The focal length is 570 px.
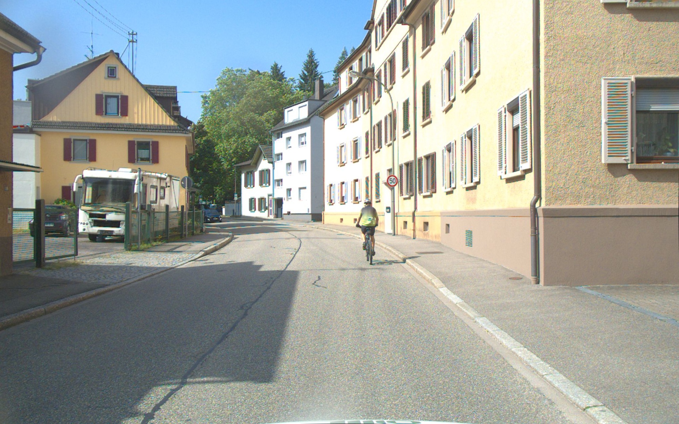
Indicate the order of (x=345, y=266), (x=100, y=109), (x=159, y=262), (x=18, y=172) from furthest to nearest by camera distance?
(x=100, y=109), (x=159, y=262), (x=345, y=266), (x=18, y=172)

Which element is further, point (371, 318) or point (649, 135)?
point (649, 135)

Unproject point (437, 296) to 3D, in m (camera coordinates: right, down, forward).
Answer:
(1.68, 1.53, 10.34)

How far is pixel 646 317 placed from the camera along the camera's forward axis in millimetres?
7755

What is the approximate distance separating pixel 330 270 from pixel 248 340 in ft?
24.9

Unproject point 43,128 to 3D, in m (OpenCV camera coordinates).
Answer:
(-17.64, -4.49, 33.43)

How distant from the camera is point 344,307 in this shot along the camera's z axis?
8.96 m

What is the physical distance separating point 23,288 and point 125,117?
25.0 m

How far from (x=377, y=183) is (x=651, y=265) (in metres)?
24.0

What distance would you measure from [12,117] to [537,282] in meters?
12.3

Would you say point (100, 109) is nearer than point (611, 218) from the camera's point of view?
No

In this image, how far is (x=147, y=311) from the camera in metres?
9.27

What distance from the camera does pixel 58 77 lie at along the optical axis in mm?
33631

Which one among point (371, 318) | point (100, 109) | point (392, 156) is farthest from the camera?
point (100, 109)

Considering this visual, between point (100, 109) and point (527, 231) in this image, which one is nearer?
point (527, 231)

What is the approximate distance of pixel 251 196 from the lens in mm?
74248

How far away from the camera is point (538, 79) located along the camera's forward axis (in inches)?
429

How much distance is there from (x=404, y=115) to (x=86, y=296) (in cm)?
1954

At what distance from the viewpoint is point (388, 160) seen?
31.6m

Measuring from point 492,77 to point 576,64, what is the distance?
3.90 metres

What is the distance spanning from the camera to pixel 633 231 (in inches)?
415

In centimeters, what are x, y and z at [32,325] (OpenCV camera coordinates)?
(-478, 171, 872)

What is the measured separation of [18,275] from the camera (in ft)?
45.1
